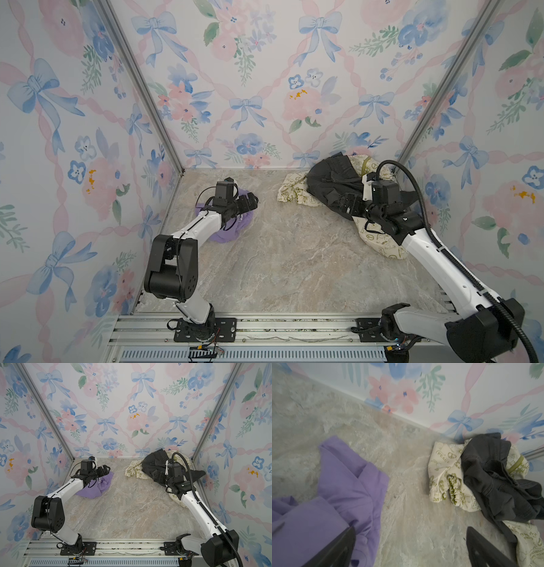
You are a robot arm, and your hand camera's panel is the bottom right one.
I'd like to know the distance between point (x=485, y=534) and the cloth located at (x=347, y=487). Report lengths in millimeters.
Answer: 436
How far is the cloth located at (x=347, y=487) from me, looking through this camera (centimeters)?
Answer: 20.9
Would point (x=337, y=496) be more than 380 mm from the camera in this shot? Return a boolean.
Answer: false
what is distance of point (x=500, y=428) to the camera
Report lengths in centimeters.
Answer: 45.6
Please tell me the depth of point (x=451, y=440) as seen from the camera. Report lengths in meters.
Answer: 0.470
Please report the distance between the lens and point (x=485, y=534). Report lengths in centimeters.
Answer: 36.8
